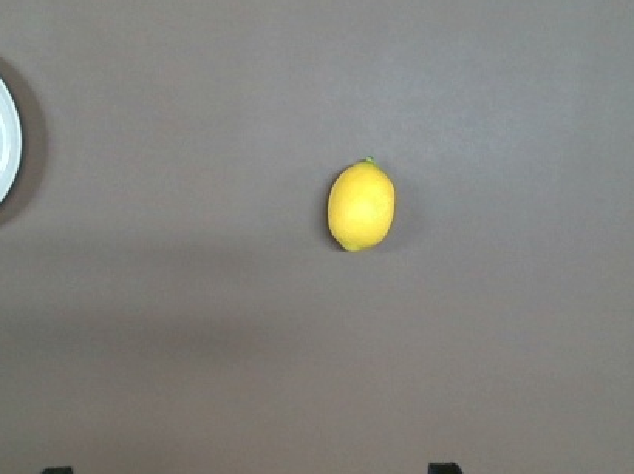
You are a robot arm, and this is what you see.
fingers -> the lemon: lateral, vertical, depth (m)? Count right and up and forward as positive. (+0.080, +0.072, +0.411)
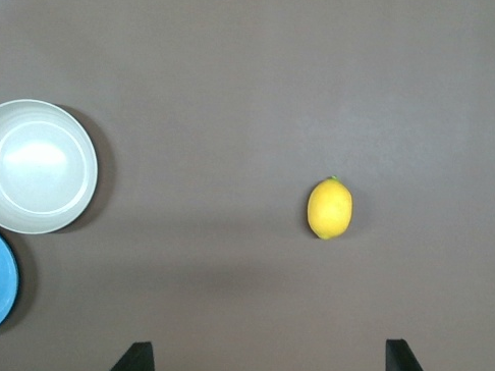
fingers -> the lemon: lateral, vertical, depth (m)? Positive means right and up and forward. (+0.063, +0.016, +0.394)
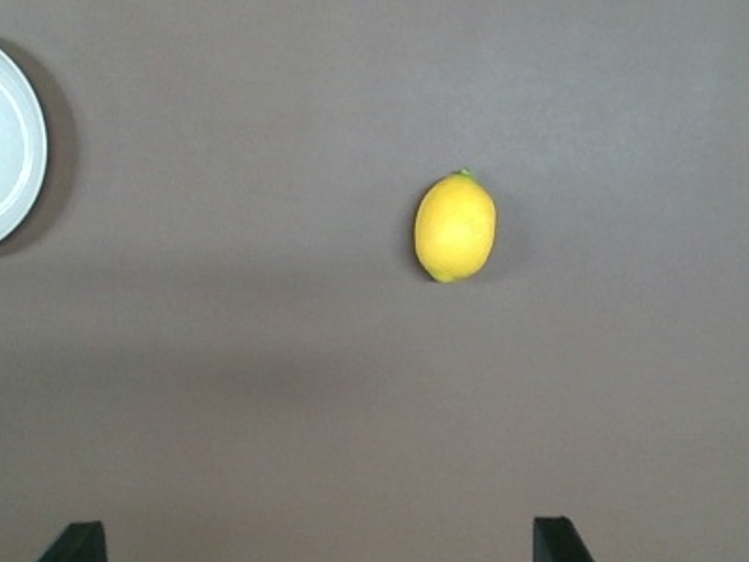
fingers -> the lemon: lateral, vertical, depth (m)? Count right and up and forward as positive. (+0.081, +0.048, +0.411)
